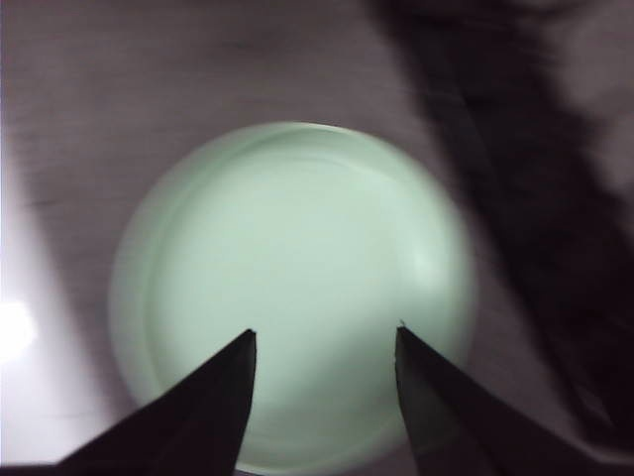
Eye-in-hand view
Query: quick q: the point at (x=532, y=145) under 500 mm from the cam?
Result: Yes
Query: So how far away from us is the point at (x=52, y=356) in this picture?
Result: 247 mm
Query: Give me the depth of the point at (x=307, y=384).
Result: 278 mm
